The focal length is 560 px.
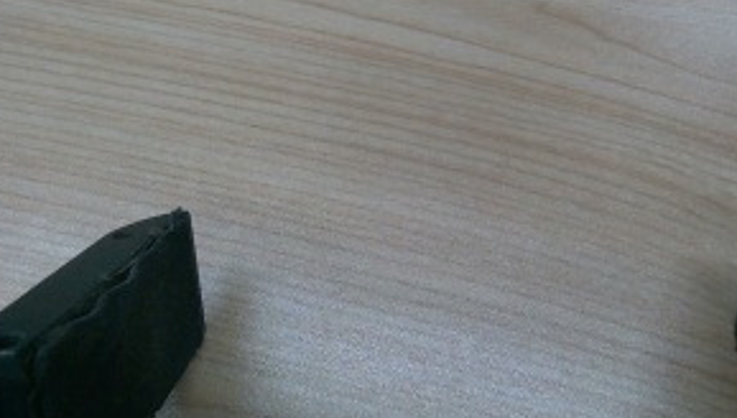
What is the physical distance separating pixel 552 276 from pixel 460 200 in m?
0.022

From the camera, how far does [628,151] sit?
108 mm

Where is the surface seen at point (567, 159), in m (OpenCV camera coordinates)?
(0.040, -0.010, 0.108)

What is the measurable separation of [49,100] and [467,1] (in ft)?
0.314

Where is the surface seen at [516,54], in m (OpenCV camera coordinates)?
(0.033, -0.035, 0.121)

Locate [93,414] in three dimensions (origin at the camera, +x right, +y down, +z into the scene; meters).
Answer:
(-0.030, 0.022, 0.064)

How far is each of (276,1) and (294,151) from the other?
0.043 meters

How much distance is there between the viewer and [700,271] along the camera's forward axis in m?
0.096

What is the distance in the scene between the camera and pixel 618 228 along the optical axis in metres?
0.101

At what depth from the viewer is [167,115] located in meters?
0.121

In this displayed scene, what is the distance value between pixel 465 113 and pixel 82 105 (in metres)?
0.082

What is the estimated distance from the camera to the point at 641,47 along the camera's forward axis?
0.391 ft

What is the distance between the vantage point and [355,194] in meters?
0.109

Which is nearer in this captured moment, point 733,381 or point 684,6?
point 733,381

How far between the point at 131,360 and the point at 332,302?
3.7cm

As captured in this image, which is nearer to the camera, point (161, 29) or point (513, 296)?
point (513, 296)

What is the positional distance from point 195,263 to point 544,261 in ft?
0.196

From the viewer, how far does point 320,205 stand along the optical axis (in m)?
0.109

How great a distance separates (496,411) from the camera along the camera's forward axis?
0.089 m

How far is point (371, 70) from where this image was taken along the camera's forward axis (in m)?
0.122
